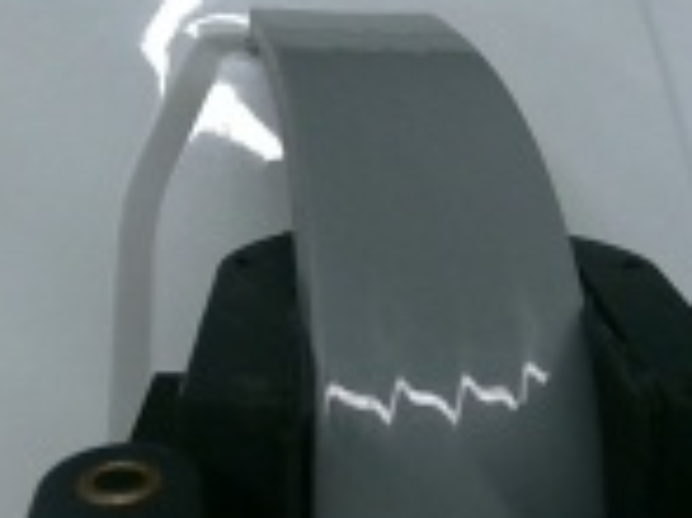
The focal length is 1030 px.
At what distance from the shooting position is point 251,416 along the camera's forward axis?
0.248 feet

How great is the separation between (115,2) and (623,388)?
16.4 centimetres

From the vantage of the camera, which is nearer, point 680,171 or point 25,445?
point 25,445

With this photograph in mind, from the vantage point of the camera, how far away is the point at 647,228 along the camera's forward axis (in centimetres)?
19.0

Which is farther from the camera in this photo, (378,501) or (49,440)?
(49,440)

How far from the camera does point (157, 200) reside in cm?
19.4

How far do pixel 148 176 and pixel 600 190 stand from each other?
3.39 inches

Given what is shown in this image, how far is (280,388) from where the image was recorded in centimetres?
7.8

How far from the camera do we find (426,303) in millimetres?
87

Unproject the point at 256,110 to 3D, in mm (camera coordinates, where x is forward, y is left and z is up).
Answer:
(203, 18, 29)

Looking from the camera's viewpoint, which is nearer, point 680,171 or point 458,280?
point 458,280

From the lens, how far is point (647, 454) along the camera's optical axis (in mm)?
76

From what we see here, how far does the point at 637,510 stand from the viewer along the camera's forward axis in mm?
78

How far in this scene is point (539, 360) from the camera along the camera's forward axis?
0.279 feet

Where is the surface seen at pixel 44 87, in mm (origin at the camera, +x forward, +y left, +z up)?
(205, 60, 35)

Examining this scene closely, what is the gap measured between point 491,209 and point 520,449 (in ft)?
0.07

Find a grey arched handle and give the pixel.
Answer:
[397,134]

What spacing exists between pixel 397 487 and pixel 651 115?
0.14m
